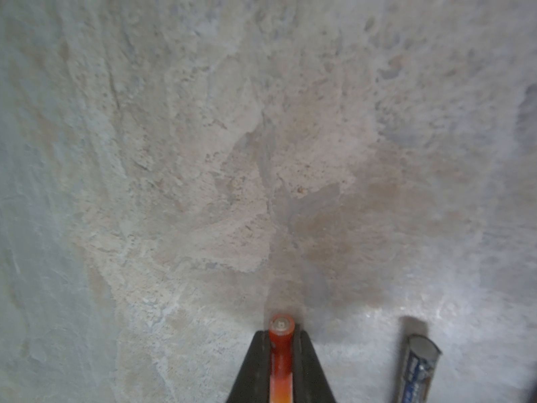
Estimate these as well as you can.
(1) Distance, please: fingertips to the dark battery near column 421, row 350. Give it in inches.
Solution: 2.0 inches
